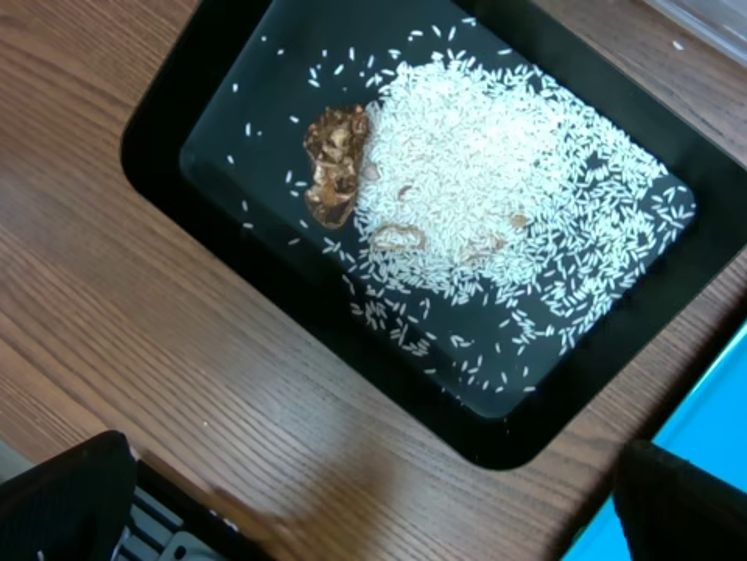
What's the forward offset of the brown food scrap at 338,131 from the fingertips along the tool axis? Reply in plain English.
=> About 0.190 m along the axis.
Robot, how far are your fingertips from the black tray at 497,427? Reply in plain English.
=> 0.211 m in a straight line.
What is the vertical displacement of the brown food scrap at 338,131 from the gripper axis in the tool frame? Reply in plain English.
=> 0.028 m up relative to the gripper axis.
How far should the hand move laterally to line up with the brown food scrap at 338,131? Reply in plain English.
=> 0.019 m left to line up with the brown food scrap at 338,131.
